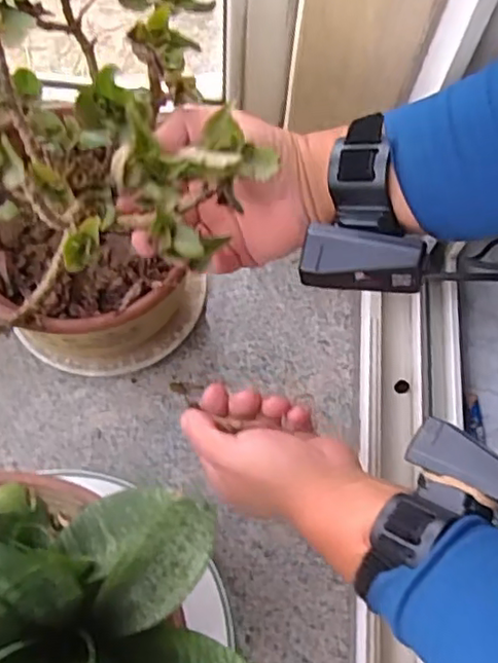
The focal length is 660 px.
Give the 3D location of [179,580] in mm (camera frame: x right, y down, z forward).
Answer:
(-30, 110, 291)

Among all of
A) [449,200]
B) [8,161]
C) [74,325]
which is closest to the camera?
[8,161]

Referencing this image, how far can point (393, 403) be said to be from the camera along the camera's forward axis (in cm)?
56.0

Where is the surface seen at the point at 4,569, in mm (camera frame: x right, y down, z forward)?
(-94, 93, 258)

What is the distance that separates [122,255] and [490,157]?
0.888ft

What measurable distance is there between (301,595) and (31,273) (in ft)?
1.060

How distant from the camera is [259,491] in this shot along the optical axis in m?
0.386

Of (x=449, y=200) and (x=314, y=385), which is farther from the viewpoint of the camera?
(x=314, y=385)

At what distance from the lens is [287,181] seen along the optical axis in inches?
15.38

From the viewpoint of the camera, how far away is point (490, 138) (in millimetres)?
336

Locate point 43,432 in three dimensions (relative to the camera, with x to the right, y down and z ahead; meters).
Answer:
(-0.172, 0.086, 0.562)

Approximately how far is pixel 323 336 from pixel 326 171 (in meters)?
0.235

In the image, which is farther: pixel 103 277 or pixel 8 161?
pixel 103 277

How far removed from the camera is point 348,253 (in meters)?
0.371

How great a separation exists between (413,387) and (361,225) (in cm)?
23.3

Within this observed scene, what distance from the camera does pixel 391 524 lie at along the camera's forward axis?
336 mm

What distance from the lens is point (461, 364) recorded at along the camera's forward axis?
1.885 feet

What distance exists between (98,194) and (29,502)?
7.82 inches

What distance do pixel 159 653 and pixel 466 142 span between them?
0.308 metres

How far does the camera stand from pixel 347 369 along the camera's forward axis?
58.6 cm

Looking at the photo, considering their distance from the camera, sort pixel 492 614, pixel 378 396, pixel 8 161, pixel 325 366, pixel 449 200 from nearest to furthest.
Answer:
pixel 492 614
pixel 8 161
pixel 449 200
pixel 378 396
pixel 325 366

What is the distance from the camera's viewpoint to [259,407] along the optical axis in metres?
0.445
